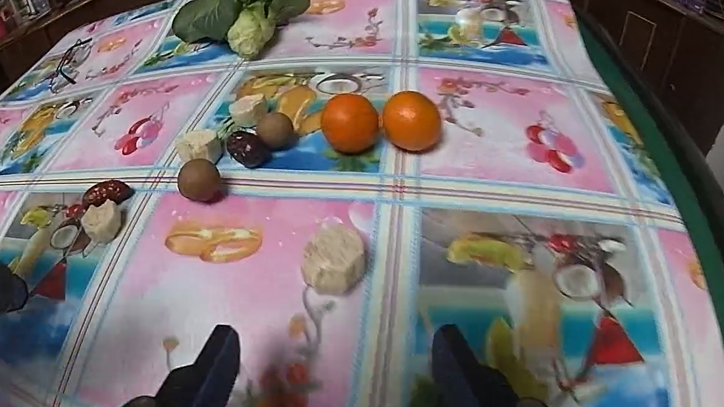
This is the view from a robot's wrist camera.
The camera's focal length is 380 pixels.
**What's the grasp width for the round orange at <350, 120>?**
around 3.0 centimeters

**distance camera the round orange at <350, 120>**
around 18.8 centimeters

